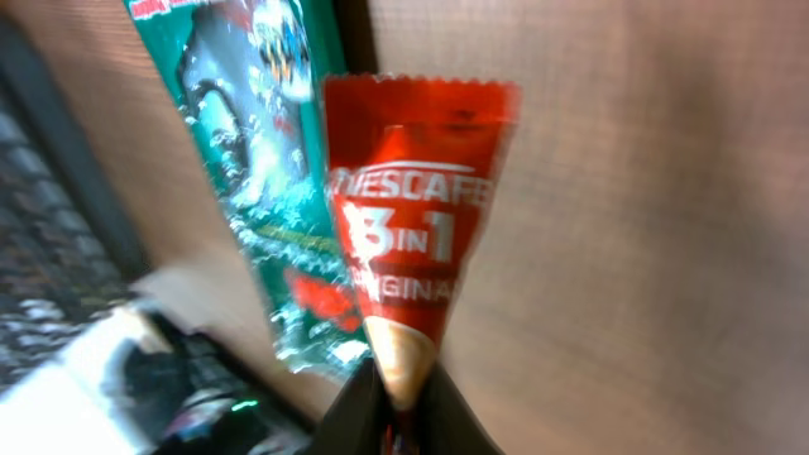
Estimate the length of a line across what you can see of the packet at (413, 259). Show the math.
Physical size ≈ 6.1 cm
Opposite edges: (408, 412), (420, 79)
Size in pixels = √((420 - 408)² + (412 - 79)²) = 333 px
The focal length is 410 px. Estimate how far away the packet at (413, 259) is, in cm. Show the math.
Distance = focal length × physical size / size in pixels = 410 × 6.1 / 333 = 7.5 cm
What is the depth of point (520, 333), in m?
0.163
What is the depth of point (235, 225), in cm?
24.5
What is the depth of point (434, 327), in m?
0.074
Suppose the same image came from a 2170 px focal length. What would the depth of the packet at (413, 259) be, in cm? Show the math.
Distance = focal length × physical size / size in pixels = 2170 × 6.1 / 333 = 39.8 cm
